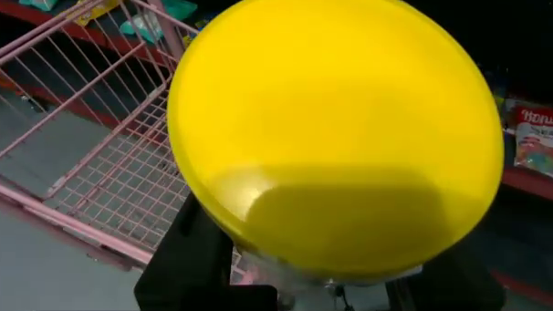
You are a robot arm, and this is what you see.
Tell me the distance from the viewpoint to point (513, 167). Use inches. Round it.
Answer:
Approximately 25 inches.
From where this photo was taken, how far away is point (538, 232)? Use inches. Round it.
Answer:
Approximately 37 inches.
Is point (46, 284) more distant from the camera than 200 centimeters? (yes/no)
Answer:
No.
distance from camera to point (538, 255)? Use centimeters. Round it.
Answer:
Approximately 91 centimeters.
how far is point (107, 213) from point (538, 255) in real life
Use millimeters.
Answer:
Approximately 1406 millimeters.
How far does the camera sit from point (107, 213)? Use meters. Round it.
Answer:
Approximately 1.03 meters.
